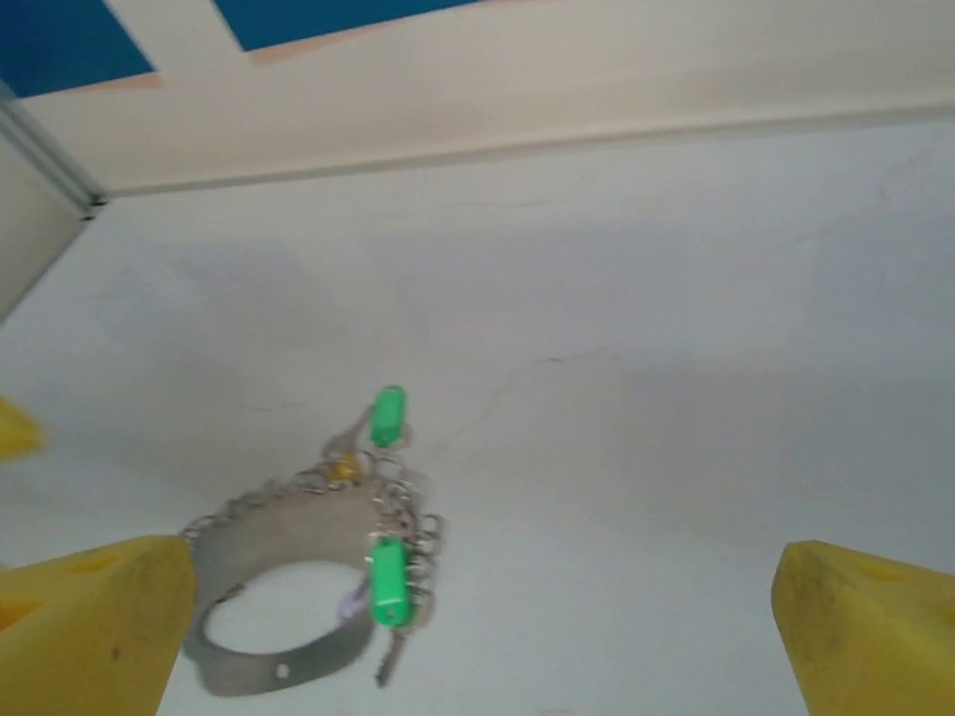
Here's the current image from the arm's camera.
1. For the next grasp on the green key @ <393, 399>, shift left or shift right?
left
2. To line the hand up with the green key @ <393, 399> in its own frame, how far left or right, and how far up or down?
63 millimetres left, then 143 millimetres down
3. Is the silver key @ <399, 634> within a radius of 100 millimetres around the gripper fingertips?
no
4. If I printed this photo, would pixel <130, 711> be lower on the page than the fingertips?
yes
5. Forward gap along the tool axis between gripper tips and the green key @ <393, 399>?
roughly 293 millimetres
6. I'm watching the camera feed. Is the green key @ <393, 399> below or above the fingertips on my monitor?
above
